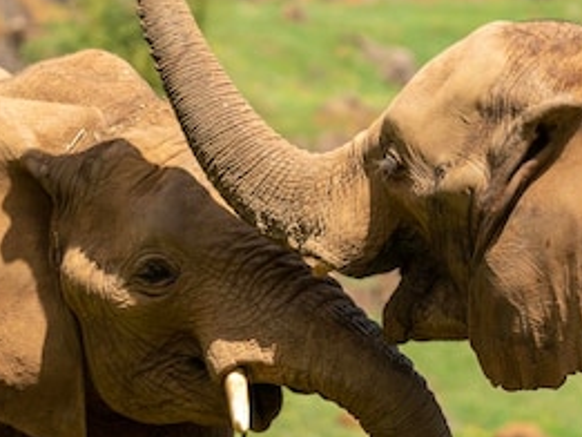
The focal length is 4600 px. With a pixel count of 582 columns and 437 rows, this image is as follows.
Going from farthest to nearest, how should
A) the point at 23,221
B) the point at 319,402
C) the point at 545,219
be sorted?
the point at 319,402
the point at 23,221
the point at 545,219

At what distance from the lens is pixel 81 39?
78.6 m

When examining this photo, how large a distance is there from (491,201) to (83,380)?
2.15 meters

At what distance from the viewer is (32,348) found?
13842 millimetres

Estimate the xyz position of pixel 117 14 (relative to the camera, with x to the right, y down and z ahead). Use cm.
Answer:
(-292, -343, 7749)

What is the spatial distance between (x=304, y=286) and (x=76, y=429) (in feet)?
3.43

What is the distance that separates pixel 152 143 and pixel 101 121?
0.46m

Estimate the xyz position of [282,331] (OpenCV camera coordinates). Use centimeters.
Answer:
(-3, 32, 1295)

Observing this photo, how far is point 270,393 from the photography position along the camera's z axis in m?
13.5

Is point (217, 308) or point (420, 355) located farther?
point (420, 355)

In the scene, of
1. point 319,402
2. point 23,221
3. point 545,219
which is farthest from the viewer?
point 319,402

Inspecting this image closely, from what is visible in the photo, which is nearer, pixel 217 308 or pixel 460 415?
pixel 217 308

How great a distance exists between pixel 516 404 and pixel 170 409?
36356mm

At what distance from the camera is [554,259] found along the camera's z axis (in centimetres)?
1193

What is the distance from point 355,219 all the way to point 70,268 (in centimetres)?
124

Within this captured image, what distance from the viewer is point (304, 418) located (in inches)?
1737

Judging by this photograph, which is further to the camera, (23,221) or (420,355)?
(420,355)

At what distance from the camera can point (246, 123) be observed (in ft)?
43.3

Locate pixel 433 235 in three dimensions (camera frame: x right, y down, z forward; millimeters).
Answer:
(393, 46, 12651)

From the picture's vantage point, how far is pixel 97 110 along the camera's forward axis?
47.4 feet

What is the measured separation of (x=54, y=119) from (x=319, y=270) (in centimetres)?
179

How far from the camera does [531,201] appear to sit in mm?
12054

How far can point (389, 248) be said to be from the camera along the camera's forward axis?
42.4 feet
